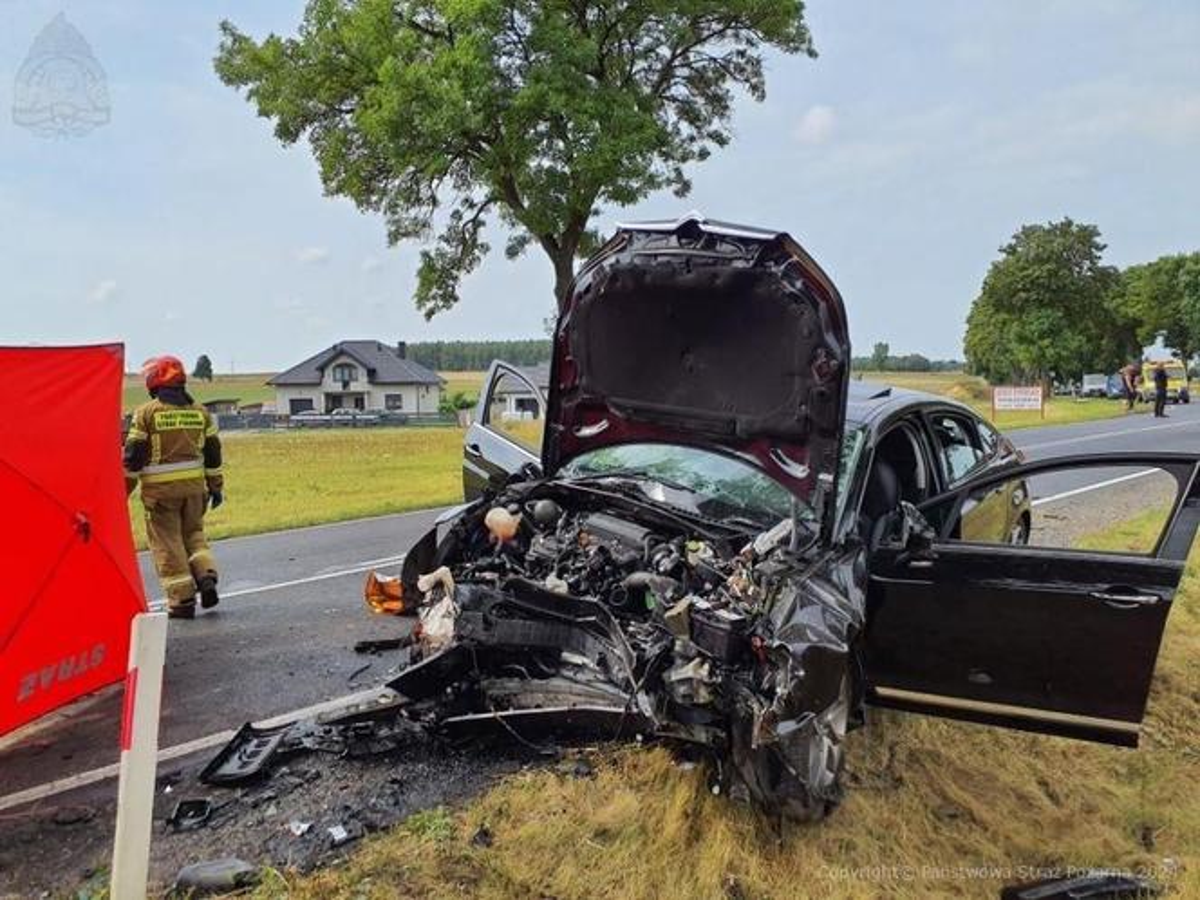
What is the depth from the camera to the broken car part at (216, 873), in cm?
293.8
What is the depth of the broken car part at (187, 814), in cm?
340.6
